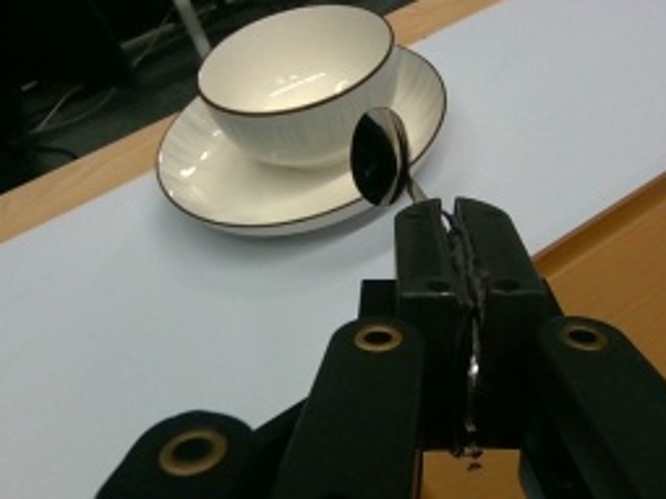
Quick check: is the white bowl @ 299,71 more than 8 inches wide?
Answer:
nope
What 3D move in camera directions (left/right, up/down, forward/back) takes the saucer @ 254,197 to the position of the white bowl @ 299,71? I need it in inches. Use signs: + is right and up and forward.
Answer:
[0.9, 3.2, 1.0]
